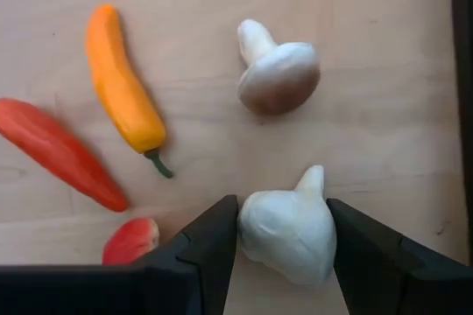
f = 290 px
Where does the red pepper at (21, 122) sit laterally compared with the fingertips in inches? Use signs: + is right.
-3.5
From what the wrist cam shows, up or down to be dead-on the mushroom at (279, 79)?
up
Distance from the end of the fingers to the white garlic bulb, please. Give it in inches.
0.8
